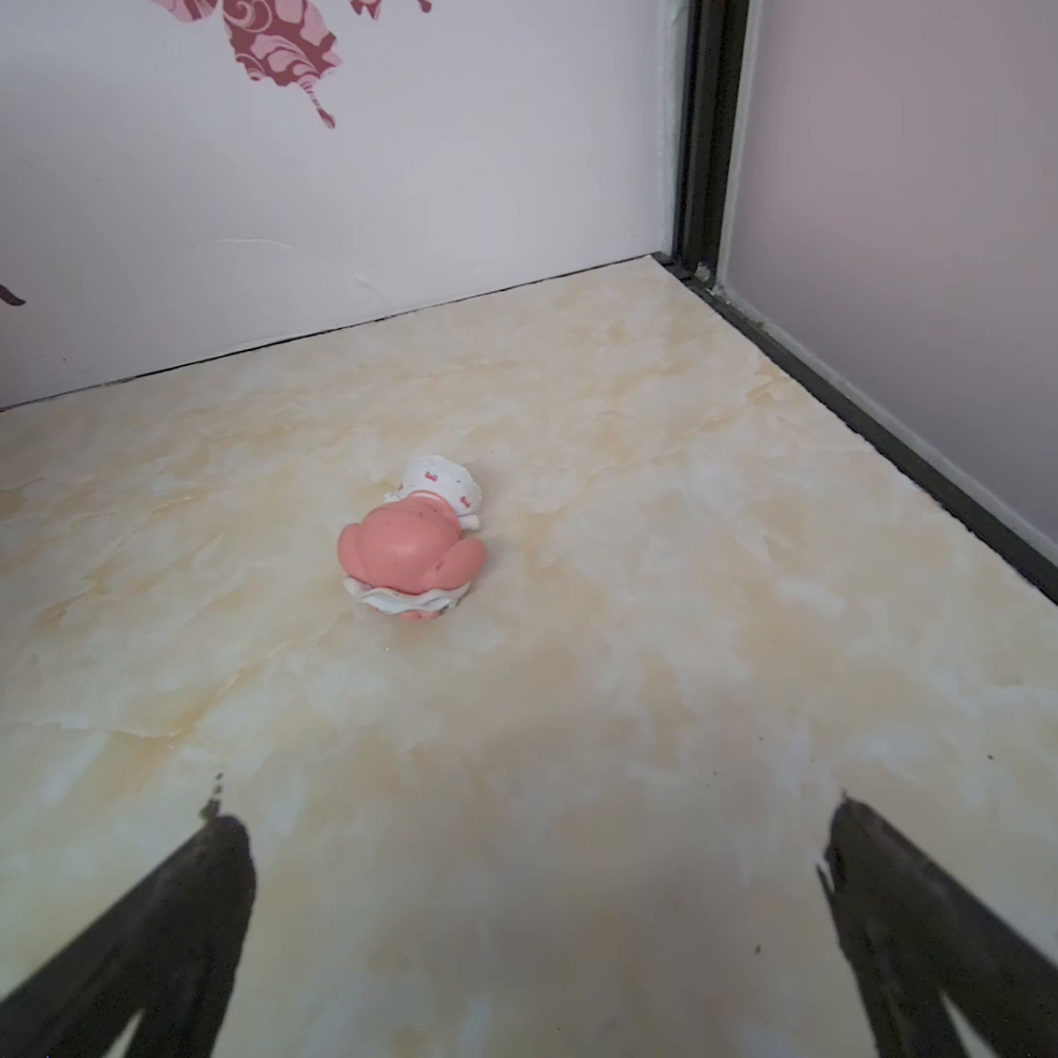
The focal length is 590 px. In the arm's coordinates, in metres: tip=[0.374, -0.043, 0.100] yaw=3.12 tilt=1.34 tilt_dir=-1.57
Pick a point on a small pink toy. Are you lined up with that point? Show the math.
Small pink toy: at (414, 553)
Going straight down, the gripper lands at: (581, 1005)
Error right in the picture ≈ -0.057 m
Error up in the picture ≈ 0.125 m
Picture right, in the arm's axes = (cos(yaw), sin(yaw)) = (cos(3.12), sin(3.12)) = (-1.000, 0.022)
Picture up, in the arm's axes = (-sin(yaw), cos(yaw)) = (-0.022, -1.000)
Move = error right × picture right + error up × picture up = -0.057 × (-1.000, 0.022) + 0.125 × (-0.022, -1.000) = (0.054, -0.126) m
Target = tip + move = (0.374, -0.043) + (0.054, -0.126) = (0.428, -0.169) m
Distance to move = √(0.054² + (-0.126)²) = 0.137 m
Lined up (within 0.02 m)? 0.137 ≥ 0.02, so no
